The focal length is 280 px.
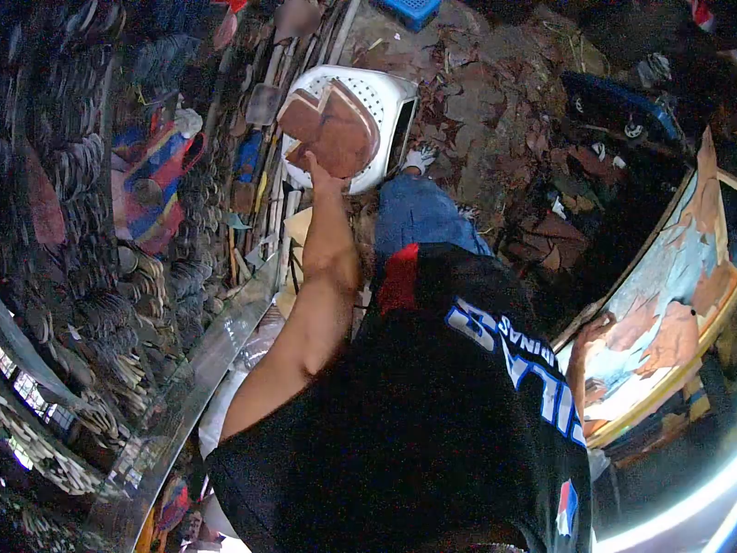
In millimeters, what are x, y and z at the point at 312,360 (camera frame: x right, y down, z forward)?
(-45, 68, 221)

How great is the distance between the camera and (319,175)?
1.838ft

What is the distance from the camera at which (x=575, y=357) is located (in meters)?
0.483

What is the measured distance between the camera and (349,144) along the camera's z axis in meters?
0.591

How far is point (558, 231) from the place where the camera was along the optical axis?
877 mm

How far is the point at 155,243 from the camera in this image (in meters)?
0.718

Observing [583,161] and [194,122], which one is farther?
[583,161]

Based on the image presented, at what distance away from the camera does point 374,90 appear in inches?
21.66

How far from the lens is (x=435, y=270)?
40.8 cm

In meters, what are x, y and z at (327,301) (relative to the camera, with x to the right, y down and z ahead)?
(-0.042, 0.026, 0.288)

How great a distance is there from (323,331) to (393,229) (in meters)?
0.390

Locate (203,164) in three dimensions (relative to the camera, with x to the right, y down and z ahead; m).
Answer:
(-0.618, -0.421, 0.870)

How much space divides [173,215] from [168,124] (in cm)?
31.0

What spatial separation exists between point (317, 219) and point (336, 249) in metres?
0.096

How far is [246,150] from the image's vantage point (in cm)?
106.4

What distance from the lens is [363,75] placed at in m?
0.542

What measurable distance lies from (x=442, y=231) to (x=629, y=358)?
2.824ft

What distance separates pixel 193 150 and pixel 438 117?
3.227ft

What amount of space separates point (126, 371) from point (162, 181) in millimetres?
614
